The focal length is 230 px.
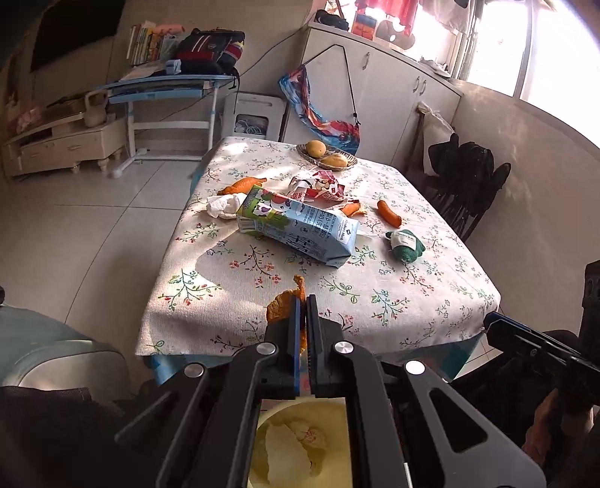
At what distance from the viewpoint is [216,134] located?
4.193 feet

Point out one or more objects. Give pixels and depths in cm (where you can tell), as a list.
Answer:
- yellow bin (300, 443)
- green knitted toy (405, 246): 28.3 cm
- fruit basket (326, 158): 48.0 cm
- floral-cloth table (210, 300): 18.3 cm
- red wrapper (319, 186): 30.1 cm
- grey-blue seat (45, 349)

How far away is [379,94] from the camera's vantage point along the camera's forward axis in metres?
1.154

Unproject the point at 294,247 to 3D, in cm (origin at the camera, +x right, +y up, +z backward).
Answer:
(-0.4, -0.4, -24.8)

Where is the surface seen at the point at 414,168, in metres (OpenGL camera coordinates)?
(0.802, 0.520, -1.398)

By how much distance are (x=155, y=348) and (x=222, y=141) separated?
48.3 centimetres

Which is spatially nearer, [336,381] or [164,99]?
[336,381]

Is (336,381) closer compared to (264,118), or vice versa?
(336,381)

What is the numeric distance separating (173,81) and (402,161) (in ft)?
5.044

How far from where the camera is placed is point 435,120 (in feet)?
3.835

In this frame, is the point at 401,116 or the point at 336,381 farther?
the point at 401,116

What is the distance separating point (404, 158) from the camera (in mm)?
1471

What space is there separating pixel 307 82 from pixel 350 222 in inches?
47.24

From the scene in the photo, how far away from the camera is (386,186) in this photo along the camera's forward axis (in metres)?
0.496

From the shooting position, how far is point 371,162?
0.604 m

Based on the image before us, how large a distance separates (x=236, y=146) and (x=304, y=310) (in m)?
0.459

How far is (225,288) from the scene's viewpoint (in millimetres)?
199

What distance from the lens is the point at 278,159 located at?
46.9cm
